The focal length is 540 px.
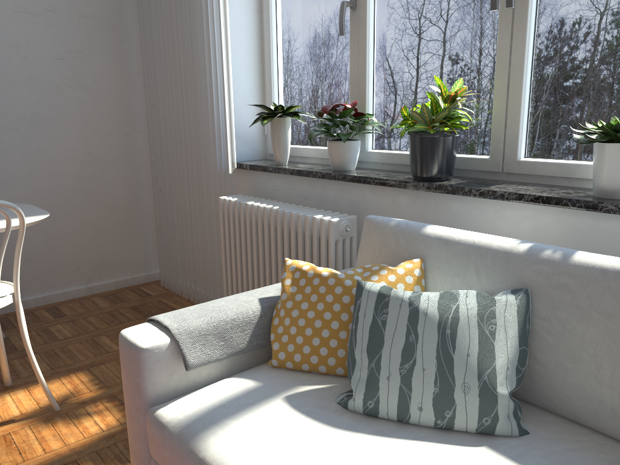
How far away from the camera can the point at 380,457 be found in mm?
1159

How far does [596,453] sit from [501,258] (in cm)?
51

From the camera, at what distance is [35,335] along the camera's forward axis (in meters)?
3.01

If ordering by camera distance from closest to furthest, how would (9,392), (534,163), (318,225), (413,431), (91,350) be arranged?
(413,431) < (534,163) < (318,225) < (9,392) < (91,350)

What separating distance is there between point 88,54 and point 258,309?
2600 millimetres

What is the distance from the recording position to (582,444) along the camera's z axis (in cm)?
120

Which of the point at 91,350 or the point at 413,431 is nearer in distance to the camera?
the point at 413,431

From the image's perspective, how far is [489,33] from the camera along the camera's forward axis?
2.00 meters

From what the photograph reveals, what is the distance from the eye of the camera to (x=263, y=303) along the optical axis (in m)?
1.68

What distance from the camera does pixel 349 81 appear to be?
2524 mm

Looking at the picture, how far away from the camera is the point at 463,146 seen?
216 centimetres

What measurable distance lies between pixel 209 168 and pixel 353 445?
2.15 metres

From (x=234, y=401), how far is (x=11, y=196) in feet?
8.46

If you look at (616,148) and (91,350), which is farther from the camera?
(91,350)

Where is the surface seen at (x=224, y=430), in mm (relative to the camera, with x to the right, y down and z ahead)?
(-207, 456, 1295)

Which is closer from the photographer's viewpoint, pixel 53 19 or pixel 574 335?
pixel 574 335

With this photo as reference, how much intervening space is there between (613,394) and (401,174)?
125 centimetres

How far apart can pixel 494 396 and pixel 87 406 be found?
175 centimetres

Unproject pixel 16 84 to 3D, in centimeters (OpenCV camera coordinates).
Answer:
(-175, -94, 321)

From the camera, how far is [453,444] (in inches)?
47.0

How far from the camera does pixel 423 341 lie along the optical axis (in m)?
1.30

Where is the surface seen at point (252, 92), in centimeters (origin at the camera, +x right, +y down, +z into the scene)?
(-32, -83, 300)

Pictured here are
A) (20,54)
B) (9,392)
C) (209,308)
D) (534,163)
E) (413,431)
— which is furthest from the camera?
(20,54)
